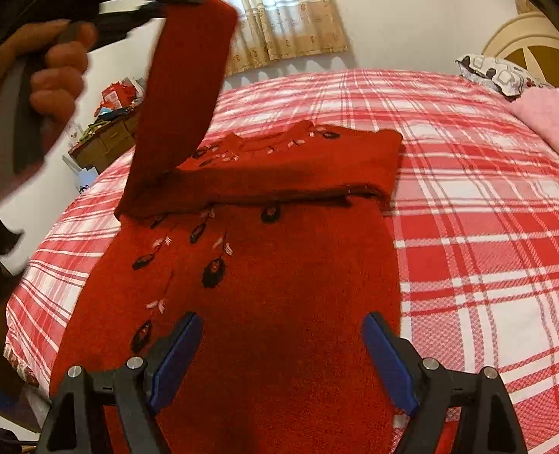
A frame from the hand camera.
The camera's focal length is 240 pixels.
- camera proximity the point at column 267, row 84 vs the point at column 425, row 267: The point at column 425, row 267
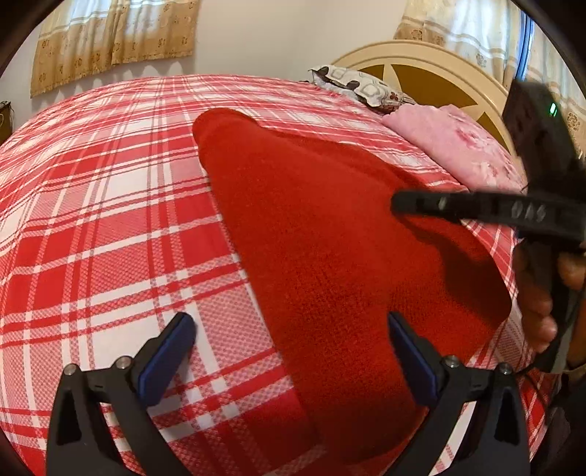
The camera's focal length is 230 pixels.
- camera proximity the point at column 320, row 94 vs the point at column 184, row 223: The point at column 184, row 223
